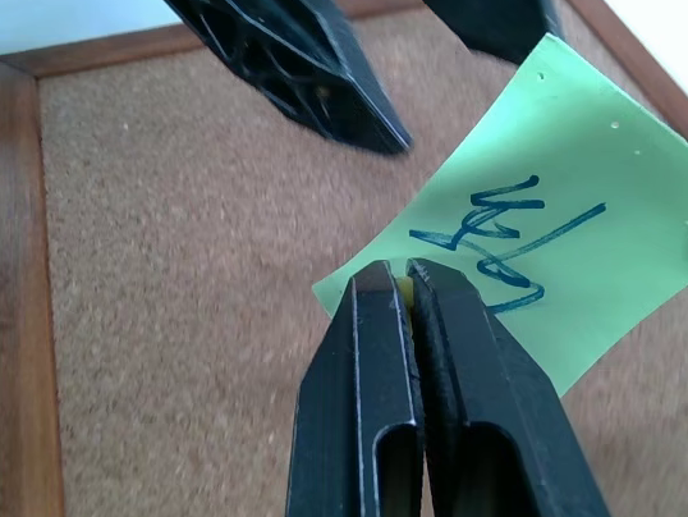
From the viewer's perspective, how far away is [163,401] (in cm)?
15.9

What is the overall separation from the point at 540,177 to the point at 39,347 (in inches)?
6.37

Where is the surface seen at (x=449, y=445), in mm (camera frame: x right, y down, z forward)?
(13, 23, 61)

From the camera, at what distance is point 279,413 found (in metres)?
0.159

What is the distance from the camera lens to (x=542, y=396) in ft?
0.206

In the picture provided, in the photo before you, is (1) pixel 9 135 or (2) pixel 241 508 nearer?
(2) pixel 241 508

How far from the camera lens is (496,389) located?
0.204 feet

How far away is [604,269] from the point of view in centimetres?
10.4

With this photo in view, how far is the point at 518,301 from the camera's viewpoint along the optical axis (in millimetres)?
112

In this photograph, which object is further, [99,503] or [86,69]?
[86,69]

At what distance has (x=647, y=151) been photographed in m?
0.096

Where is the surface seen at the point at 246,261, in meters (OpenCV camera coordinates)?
(-0.036, 0.001, 0.185)

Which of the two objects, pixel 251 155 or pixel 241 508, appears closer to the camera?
pixel 241 508

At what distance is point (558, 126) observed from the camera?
4.11 inches

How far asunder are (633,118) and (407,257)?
0.054 m

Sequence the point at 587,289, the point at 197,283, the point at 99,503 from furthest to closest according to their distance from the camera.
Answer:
the point at 197,283
the point at 99,503
the point at 587,289

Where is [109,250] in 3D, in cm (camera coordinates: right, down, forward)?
(-8.7, -0.3, 18.5)

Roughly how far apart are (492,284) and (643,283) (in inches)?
1.18

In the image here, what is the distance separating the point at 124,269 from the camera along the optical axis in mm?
182

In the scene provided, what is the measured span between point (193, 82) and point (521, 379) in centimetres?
21.1

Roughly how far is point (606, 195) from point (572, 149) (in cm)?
1.2

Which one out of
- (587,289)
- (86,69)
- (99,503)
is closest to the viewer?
(587,289)

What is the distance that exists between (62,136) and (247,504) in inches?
6.56
